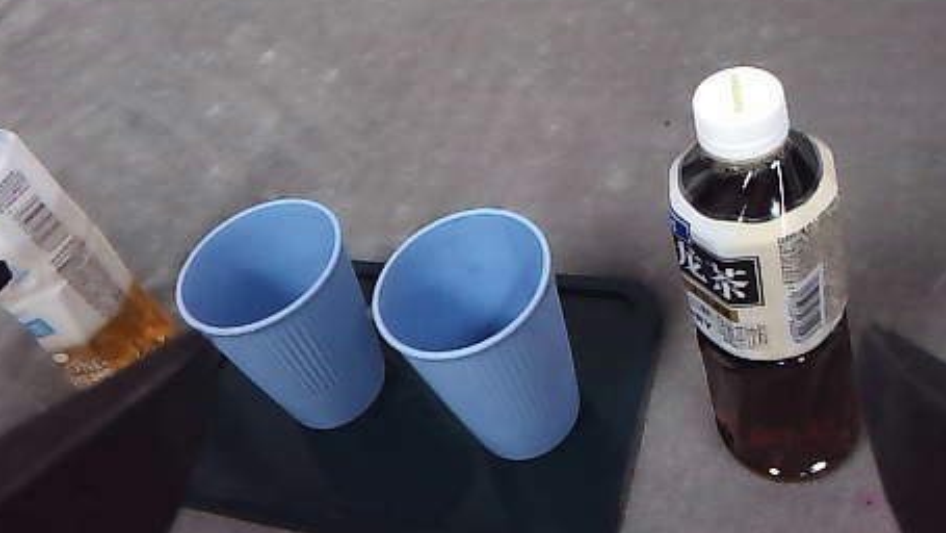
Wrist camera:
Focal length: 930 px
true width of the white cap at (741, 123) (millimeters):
29
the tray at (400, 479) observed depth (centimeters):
47.0
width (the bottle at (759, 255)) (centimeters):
5.6
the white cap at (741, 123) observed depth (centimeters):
30.6
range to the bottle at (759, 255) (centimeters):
32.0
